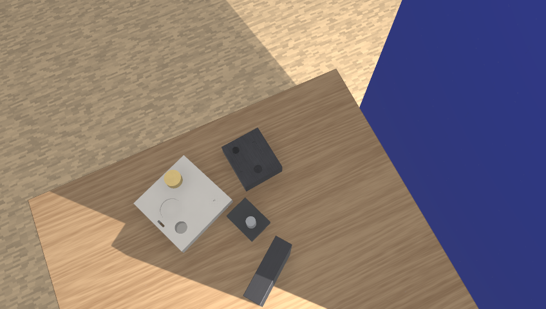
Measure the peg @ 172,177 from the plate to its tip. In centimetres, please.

2

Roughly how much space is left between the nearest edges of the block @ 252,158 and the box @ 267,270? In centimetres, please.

14

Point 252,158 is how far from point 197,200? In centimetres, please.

15

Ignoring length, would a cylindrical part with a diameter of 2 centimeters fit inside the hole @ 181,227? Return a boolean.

True

